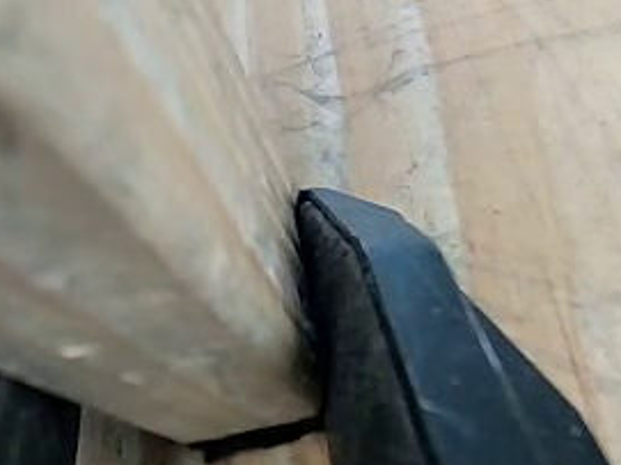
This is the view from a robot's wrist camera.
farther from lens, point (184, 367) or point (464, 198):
Point (464, 198)
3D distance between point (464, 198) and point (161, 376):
0.060 meters
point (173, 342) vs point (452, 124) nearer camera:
Point (173, 342)
